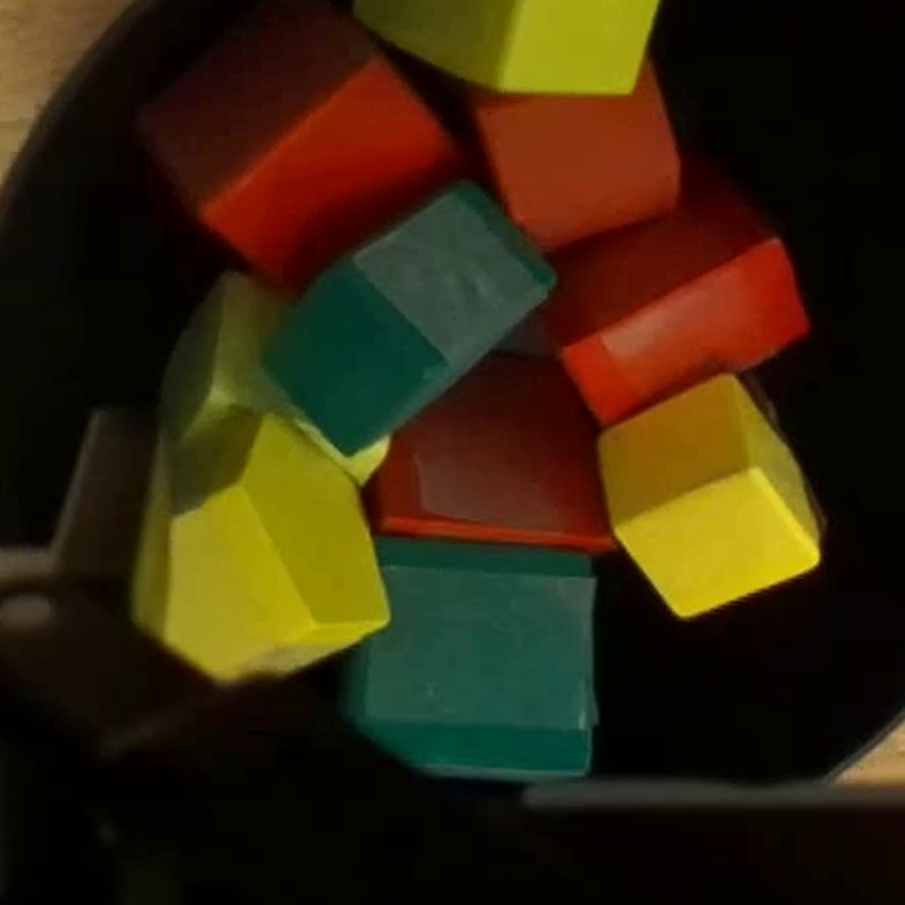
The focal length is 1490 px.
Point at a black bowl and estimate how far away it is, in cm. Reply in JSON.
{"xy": [845, 84], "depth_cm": 23.9}
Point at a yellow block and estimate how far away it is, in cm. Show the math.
Pixel: (709, 505)
Opposite edges: (668, 400), (745, 594)
Apparent size = √((745 - 668)² + (594 - 400)²) = 209 px
Actual size ≈ 3.3 cm
Depth = focal length × actual size / apparent size = 1490 × 3.3 / 209 = 23.5 cm
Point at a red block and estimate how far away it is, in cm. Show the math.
Pixel: (296, 140)
Opposite edges: (199, 219), (389, 64)
Apparent size = √((389 - 199)² + (219 - 64)²) = 245 px
Actual size ≈ 3.7 cm
Depth = focal length × actual size / apparent size = 1490 × 3.7 / 245 = 22.5 cm
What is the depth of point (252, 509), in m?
0.22
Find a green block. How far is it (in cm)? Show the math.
Pixel: (414, 306)
Opposite edges: (294, 407), (514, 222)
Apparent size = √((514 - 294)² + (407 - 222)²) = 287 px
Actual size ≈ 4.4 cm
Depth = focal length × actual size / apparent size = 1490 × 4.4 / 287 = 22.8 cm
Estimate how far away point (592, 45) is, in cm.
21.5
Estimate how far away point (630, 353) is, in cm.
24.3
